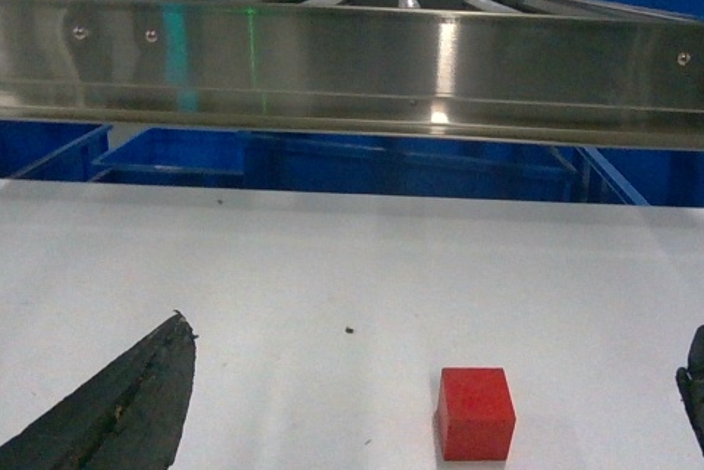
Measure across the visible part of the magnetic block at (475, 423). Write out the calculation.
True size ≈ 4.8 cm
Endpoints: (475, 367), (475, 460)
Size in the image = 460 − 367 = 93 px
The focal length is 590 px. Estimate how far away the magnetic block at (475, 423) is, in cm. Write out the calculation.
Distance from the camera = focal length × true size ÷ size in the image = 590 × 4.8 ÷ 93 = 30.5 cm
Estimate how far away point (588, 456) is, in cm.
32.0
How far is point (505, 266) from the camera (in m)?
0.473
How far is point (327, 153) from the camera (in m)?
0.822
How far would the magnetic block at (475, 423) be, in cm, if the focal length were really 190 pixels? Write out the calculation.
Distance from the camera = focal length × true size ÷ size in the image = 190 × 4.8 ÷ 93 = 9.8 cm
